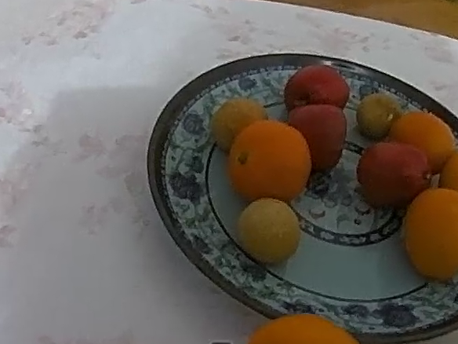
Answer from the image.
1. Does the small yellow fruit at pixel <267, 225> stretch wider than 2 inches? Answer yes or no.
No.
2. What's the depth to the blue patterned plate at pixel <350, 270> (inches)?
7.8 inches.
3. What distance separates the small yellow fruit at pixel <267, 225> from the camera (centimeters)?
17.8 centimeters.
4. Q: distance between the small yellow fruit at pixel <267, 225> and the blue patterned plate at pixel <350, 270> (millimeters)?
42 millimeters.
